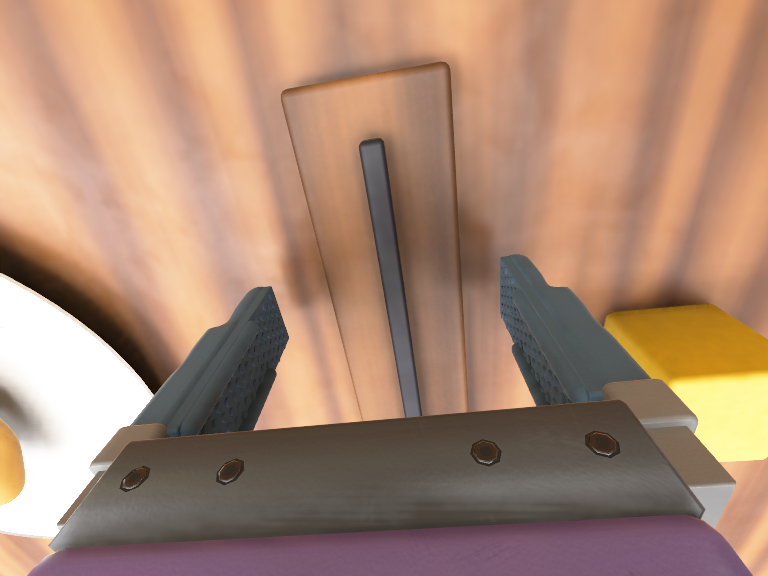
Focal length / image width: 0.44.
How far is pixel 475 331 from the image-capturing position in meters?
0.182

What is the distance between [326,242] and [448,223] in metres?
0.051

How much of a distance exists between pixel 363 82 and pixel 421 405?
0.501 ft

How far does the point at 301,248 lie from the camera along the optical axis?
0.163m

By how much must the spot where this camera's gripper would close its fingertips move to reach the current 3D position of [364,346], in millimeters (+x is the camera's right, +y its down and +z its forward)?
(-11, 23, 20)

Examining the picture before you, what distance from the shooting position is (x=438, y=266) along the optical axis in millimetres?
152

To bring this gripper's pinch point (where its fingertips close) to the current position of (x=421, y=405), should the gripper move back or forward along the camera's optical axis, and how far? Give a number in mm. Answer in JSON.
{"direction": "forward", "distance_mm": 38}

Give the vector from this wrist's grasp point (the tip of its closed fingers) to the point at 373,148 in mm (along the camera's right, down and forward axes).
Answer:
(-5, -53, -30)

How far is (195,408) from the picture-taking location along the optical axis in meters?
0.092

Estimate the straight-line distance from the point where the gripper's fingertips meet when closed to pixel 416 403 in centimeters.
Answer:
6.1

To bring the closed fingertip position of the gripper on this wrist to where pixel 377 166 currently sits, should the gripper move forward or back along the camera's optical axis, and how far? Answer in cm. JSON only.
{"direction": "back", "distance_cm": 2.7}

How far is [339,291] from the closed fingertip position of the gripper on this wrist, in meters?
0.022

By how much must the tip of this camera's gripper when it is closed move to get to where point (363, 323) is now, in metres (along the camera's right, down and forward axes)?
(-0.011, 0.012, 0.014)

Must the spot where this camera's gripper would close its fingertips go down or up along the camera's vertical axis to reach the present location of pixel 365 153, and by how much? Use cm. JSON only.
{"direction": "up", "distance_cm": 5.2}

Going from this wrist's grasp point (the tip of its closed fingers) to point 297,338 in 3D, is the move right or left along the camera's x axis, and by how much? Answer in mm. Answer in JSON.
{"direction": "left", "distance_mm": 47}

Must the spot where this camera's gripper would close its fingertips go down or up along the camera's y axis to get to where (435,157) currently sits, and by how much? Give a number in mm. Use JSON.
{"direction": "up", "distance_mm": 53}

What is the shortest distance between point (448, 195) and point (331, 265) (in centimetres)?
5.6

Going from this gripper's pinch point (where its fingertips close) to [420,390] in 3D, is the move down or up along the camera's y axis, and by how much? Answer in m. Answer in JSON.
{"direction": "down", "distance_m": 0.048}

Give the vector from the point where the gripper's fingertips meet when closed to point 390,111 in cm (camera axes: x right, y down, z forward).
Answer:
(0.1, -6.7, -2.9)

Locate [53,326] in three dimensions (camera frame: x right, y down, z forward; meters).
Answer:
(-0.154, 0.018, 0.166)
